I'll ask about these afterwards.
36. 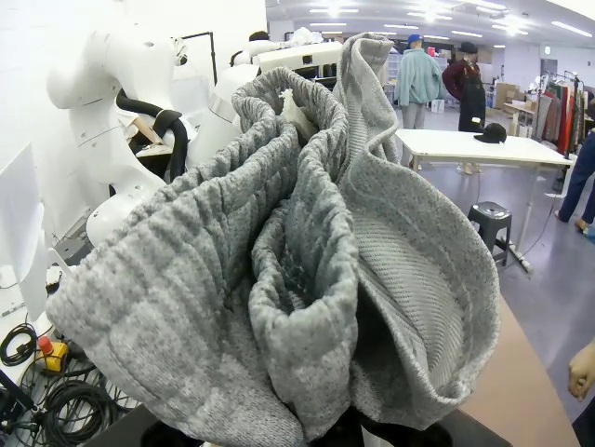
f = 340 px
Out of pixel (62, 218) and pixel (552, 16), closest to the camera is pixel (62, 218).
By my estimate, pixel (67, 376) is 0.64 m from the camera.
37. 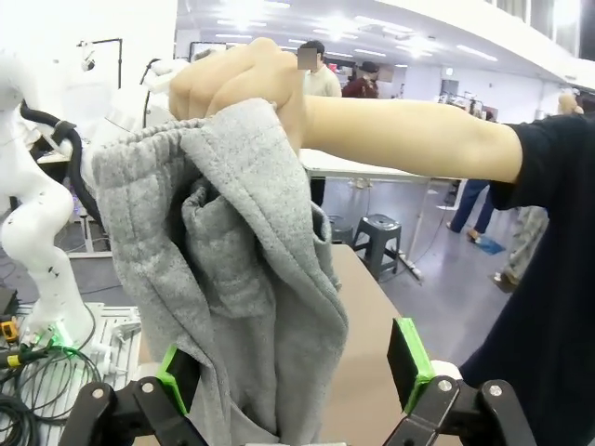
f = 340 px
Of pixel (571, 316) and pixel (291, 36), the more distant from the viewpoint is pixel (291, 36).
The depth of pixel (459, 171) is 0.35 m.
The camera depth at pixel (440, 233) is 3.30 m.
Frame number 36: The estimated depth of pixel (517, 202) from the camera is 3.01 m.
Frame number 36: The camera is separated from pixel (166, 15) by 2.83 m.
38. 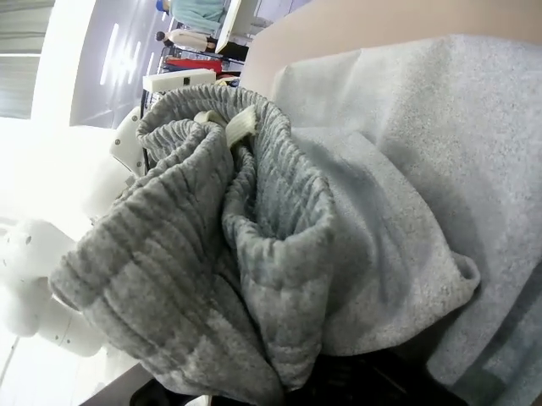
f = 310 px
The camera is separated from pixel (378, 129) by 0.18 m.
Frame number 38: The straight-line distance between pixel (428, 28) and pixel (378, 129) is 0.07 m.
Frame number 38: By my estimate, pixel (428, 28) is 0.14 m from the camera.
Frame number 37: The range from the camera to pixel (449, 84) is 5.96 m.
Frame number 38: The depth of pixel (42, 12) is 2.54 m.
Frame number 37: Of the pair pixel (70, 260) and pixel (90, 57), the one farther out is pixel (70, 260).
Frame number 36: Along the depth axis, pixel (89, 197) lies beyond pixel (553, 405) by 2.82 m.
